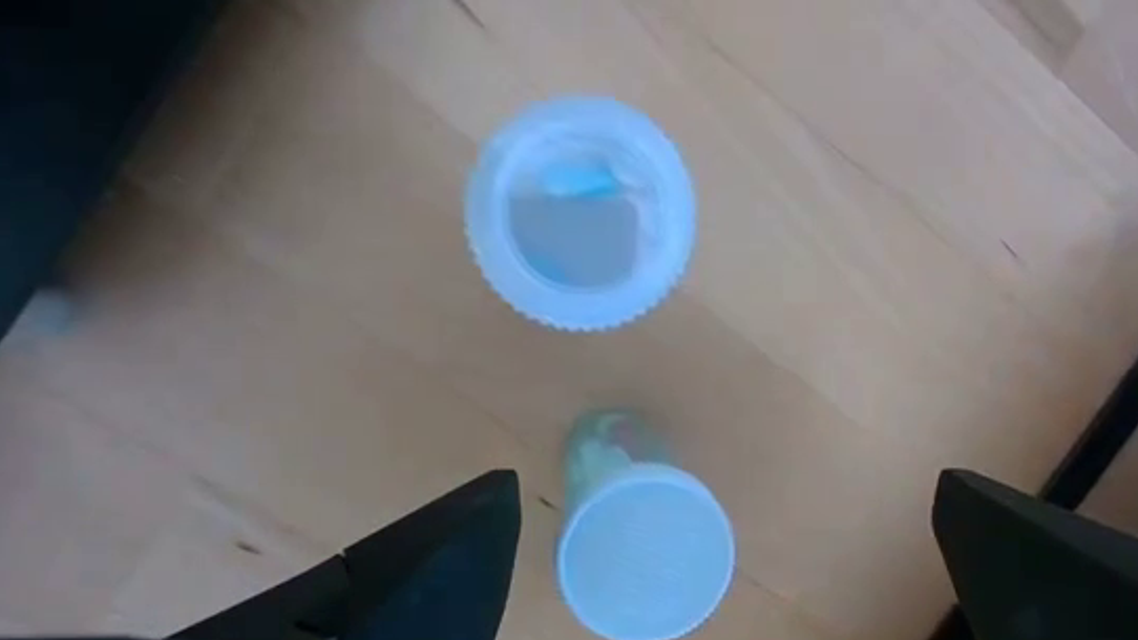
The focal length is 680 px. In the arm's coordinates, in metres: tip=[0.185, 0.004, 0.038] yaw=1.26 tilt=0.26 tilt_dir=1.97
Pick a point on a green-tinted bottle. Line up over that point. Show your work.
Green-tinted bottle: pixel (643, 550)
Where the gripper would land: (717, 502)
Gap right in the image ≈ -0.014 m
Gap up in the image ≈ -0.002 m
Image right, in the arm's axes = (cos(yaw), sin(yaw)) = (cos(1.26), sin(1.26)) = (0.306, 0.952)
Image up, in the arm's axes = (-sin(yaw), cos(yaw)) = (-0.952, 0.306)
Move = gap right × image right + gap up × image up = -0.014 × (0.306, 0.952) + (-0.002) × (-0.952, 0.306) = (-0.002, -0.014) m
New position = tip + move = (0.185, 0.004) + (-0.002, -0.014) = (0.183, -0.010) m
Distance to move = √((-0.002)² + (-0.014)²) = 0.014 m
Already lined up (within 0.02 m)? 0.014 < 0.02, so yes
